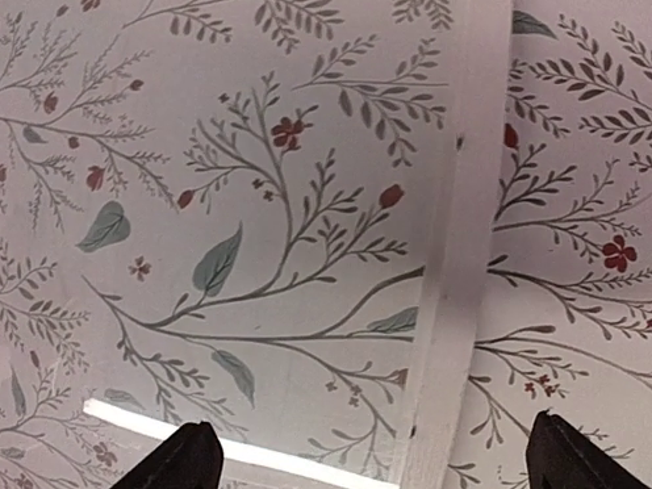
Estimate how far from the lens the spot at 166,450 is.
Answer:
3.3 inches.
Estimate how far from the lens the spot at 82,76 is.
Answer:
7.6 inches.
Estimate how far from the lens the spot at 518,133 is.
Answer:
6.0 inches.
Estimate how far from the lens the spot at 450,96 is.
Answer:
6.2 inches.
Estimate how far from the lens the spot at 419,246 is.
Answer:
6.4 inches.
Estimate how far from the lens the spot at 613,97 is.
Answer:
5.7 inches.
